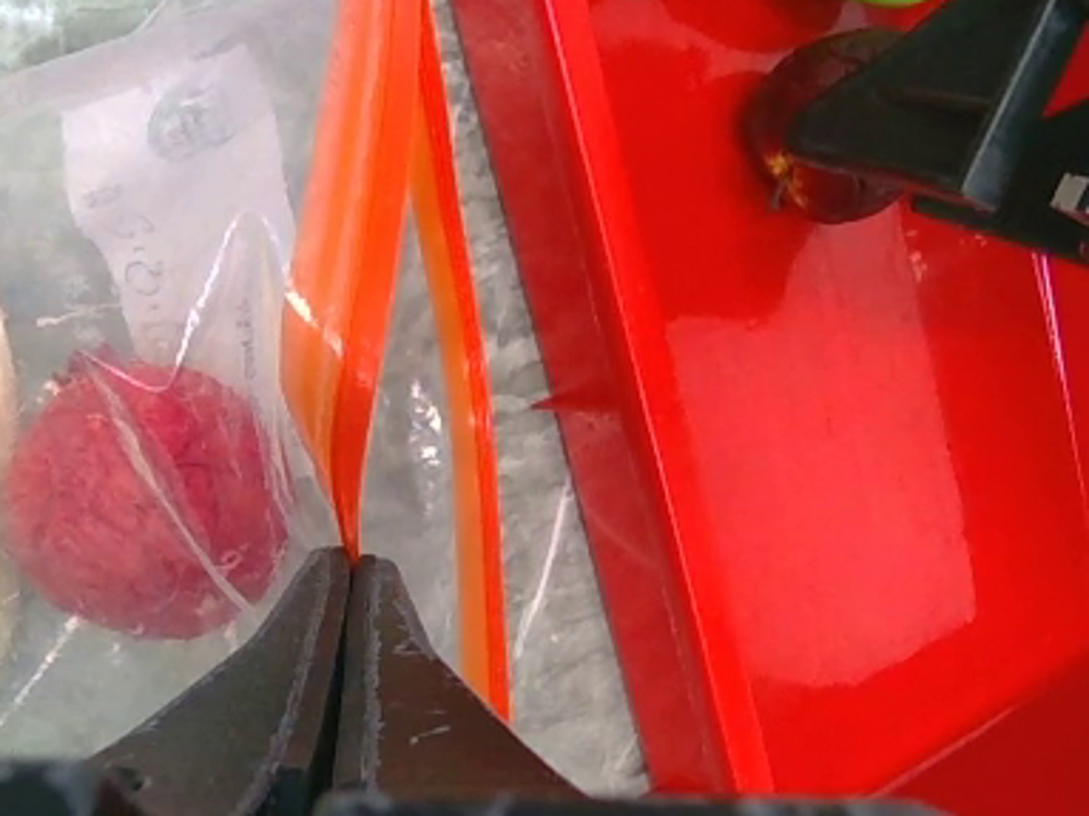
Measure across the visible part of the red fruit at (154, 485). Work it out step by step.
Physical span: about 6.2 cm
Opposite edges: (108, 623), (193, 370)
Span in pixels = sqrt((193 - 108)^2 + (623 - 370)^2) = 267 px
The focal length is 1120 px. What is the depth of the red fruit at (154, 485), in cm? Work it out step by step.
Distance from the camera = focal length * physical span / span in pixels = 1120 * 6.2 / 267 = 26.0 cm
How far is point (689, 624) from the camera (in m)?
0.32
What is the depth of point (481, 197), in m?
0.36
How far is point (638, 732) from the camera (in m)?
0.40
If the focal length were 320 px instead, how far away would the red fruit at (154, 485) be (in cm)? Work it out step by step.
Distance from the camera = focal length * physical span / span in pixels = 320 * 6.2 / 267 = 7.4 cm
